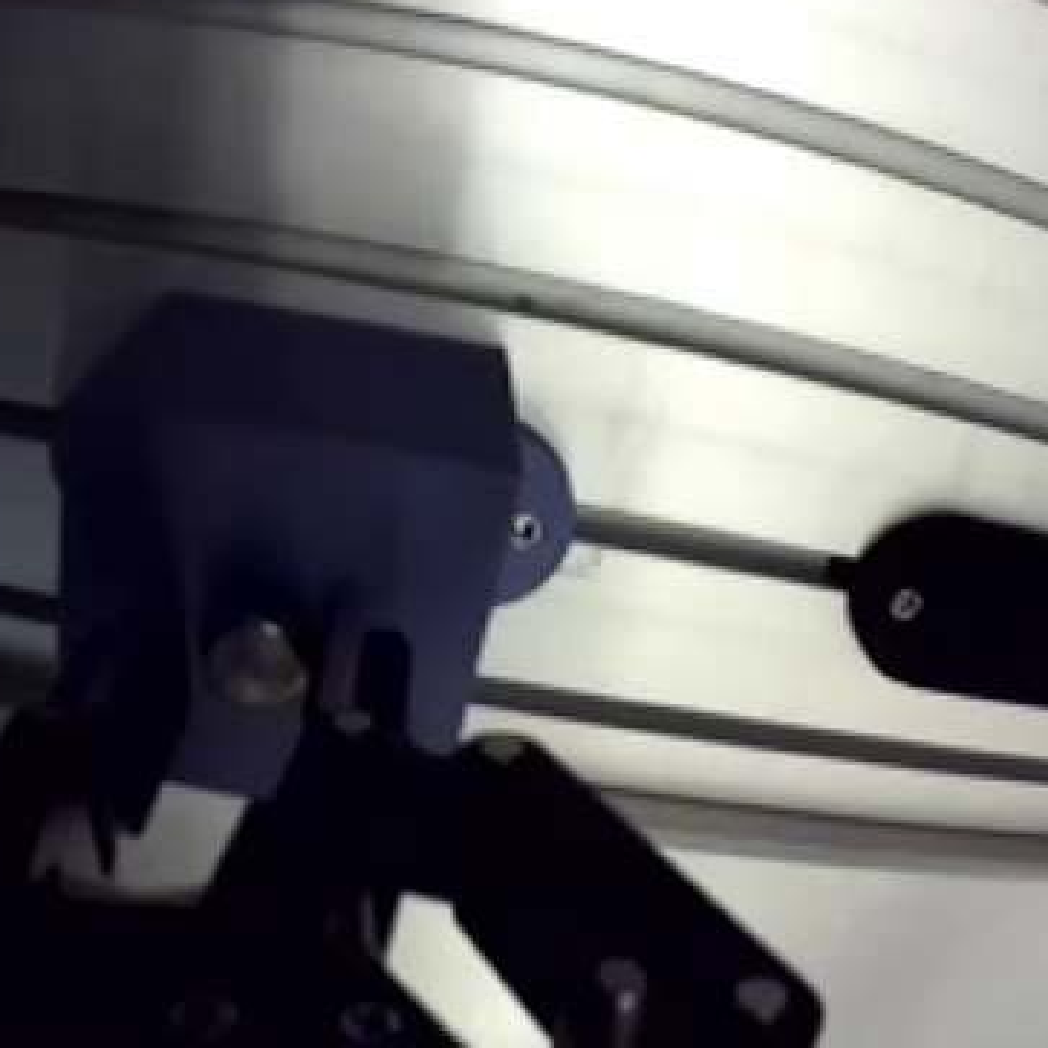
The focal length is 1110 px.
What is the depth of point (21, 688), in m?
0.277
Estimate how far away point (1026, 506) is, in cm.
25.1
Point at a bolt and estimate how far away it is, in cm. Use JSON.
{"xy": [255, 668], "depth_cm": 18.1}
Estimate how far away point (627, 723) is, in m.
0.282
